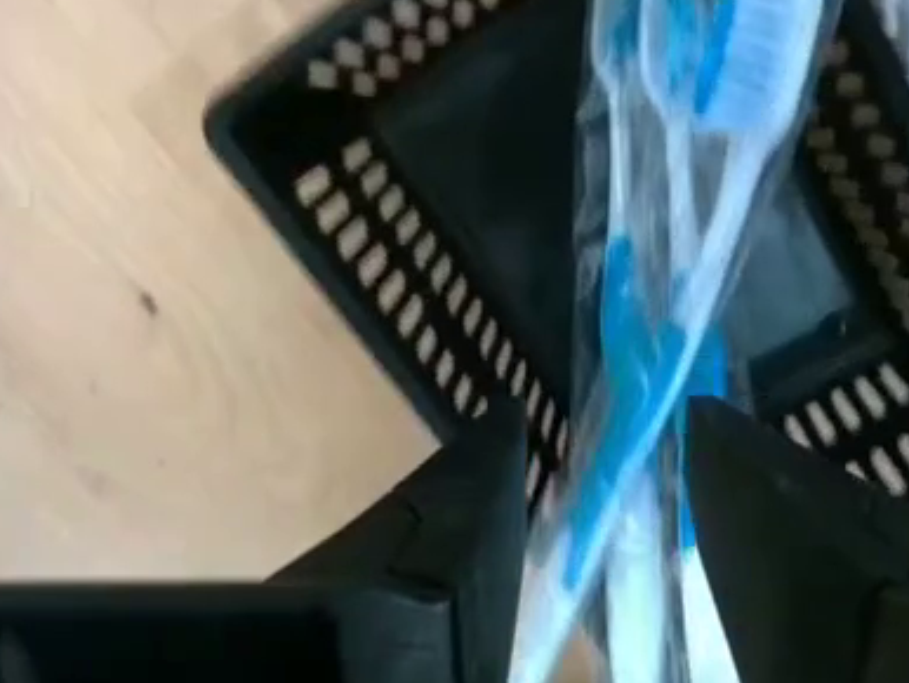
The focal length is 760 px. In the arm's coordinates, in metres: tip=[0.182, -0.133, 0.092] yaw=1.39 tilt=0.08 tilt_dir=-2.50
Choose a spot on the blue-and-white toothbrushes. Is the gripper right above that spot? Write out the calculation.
Blue-and-white toothbrushes: pixel (648, 272)
Going straight down, the gripper lands at: (591, 285)
Error right in the image ≈ 0.012 m
Error up in the image ≈ 0.007 m
Image right, in the arm's axes = (cos(yaw), sin(yaw)) = (cos(1.39), sin(1.39)) = (0.180, 0.984)
Image up, in the arm's axes = (-sin(yaw), cos(yaw)) = (-0.984, 0.180)
Move = error right * image right + error up * image up = 0.012 * (0.180, 0.984) + 0.007 * (-0.984, 0.180) = (-0.005, 0.013) m
New position = tip + move = (0.182, -0.133) + (-0.005, 0.013) = (0.177, -0.120) m
Length of the move = sqrt((-0.005)^2 + 0.013^2) = 0.014 m
Lined up (within 0.02 m)? 0.014 < 0.02, so yes
